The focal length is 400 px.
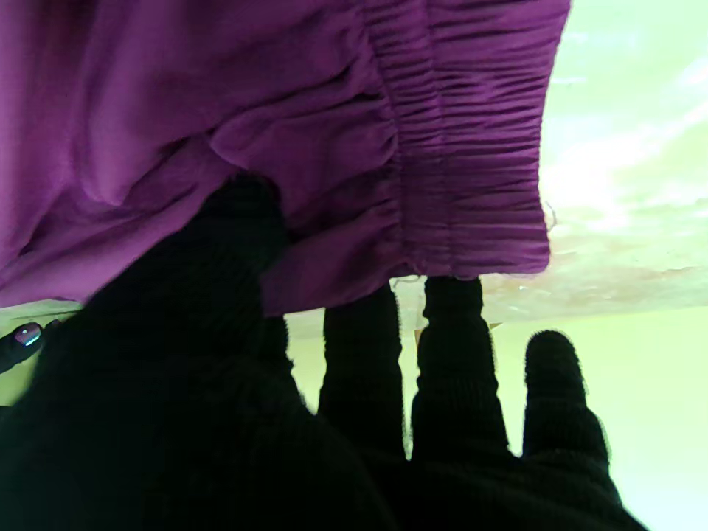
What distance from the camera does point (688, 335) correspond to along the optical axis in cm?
34.8

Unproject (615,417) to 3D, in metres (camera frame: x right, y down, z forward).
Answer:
(0.241, 0.140, 0.370)

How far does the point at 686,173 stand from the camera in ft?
0.516

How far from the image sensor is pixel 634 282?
29.2cm

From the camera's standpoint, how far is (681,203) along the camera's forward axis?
181 millimetres

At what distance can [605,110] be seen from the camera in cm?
12.6

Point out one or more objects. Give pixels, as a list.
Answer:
- gathered waistband (464, 147)

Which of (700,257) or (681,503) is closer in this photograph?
(700,257)

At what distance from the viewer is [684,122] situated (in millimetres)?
129

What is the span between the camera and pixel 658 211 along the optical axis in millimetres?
188

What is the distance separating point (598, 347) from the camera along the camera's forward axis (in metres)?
0.388

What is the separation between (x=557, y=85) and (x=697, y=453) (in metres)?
0.377

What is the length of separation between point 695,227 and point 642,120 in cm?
11.3

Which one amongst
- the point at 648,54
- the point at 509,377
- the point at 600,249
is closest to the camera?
the point at 648,54

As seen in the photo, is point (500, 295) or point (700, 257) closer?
point (700, 257)

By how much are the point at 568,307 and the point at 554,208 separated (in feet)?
0.708

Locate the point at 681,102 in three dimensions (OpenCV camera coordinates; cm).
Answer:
(10.1, -5.0, 12.1)

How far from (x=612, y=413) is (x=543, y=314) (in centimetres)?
10.6
